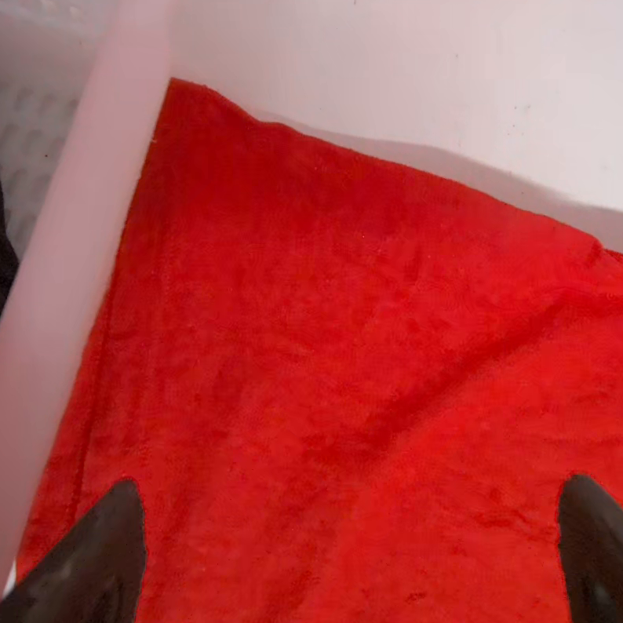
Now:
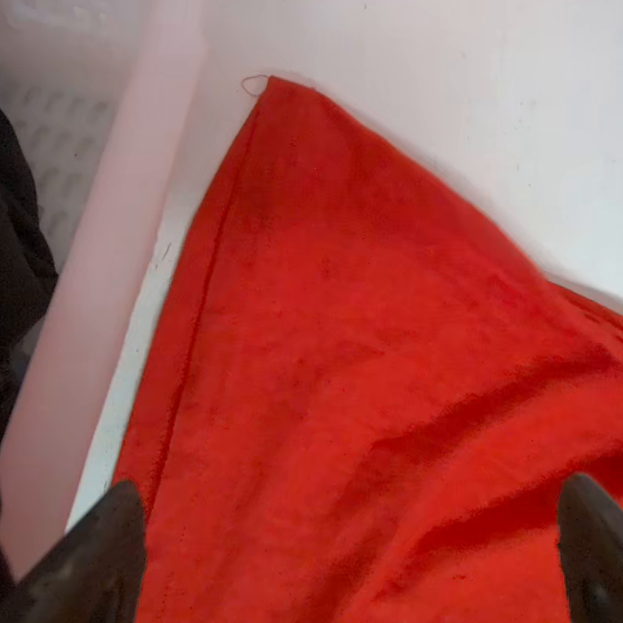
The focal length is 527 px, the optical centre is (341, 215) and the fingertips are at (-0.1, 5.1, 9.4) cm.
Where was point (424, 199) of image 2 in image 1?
[394, 202]
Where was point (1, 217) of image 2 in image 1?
out of view
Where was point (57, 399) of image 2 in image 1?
[4, 432]
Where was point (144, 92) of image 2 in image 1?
[107, 92]
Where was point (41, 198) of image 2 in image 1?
[8, 201]
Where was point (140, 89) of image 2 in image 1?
[103, 90]
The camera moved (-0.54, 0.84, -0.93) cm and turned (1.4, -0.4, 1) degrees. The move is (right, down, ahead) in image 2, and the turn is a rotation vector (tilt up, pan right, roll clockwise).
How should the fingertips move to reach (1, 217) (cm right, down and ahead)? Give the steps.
In image 1: out of view, so can't triangulate
Depth: about 17.9 cm
Right of the camera = (x - centre x) * depth / focal length = (1 - 341) * 17.9 / 527 = -11.5 cm
Down from the camera = (y - centre y) * depth / focal length = (217 - 215) * 17.9 / 527 = 0.1 cm
From the fingertips = (right, down, depth) - fingertips = (-11.5, 0.1, 17.9) - (-0.1, 5.1, 9.4) = (-11.4, -5.0, 8.5) cm
Between the fingers? no
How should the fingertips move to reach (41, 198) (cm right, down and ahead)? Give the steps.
In image 1: (8, 201)
Lens distortion: small
Corrected for the turn = (8, 201) rotated by (-1.4, 0.4, -1) degrees = (13, 220)
Parallax in x = 13 - 41 = -28 px
Pixels from centre = 13 - 341 = -328 px
Depth = (focal length * move right - pixels from centre * move ahead) / parallax = (527 * (-0.54) - (-328) * (-0.93)) / (-28) = (-284.58 - 305.04) / (-28) = -589.62 / (-28) = 21.1 cm
Right of the camera = (x - centre x) * depth / focal length = (41 - 341) * 21.1 / 527 = -12.0 cm
Down from the camera = (y - centre y) * depth / focal length = (198 - 215) * 21.1 / 527 = -0.7 cm
From the fingertips = (right, down, depth) - fingertips = (-12.0, -0.7, 21.1) - (-0.1, 5.1, 9.4) = (-11.9, -5.8, 11.7) cm
Between the fingers? no
